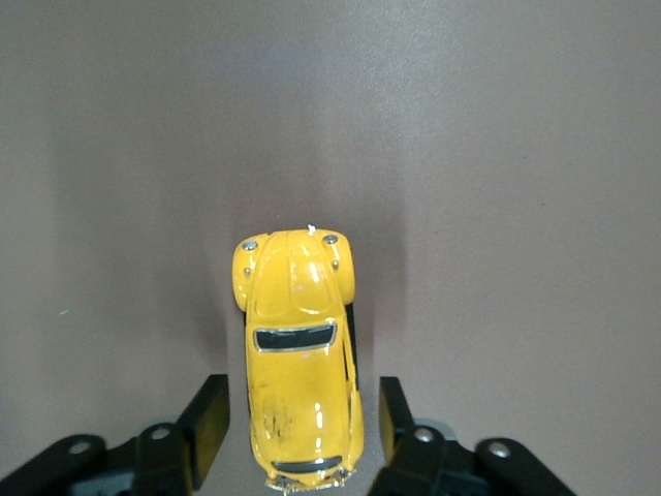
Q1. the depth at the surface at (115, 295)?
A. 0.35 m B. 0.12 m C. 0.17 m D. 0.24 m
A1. C.

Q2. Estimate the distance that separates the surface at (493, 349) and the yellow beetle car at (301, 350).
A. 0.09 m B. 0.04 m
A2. A.

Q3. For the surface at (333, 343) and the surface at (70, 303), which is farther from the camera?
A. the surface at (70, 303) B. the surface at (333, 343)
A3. A.

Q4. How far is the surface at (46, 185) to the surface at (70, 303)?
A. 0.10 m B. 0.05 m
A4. B.

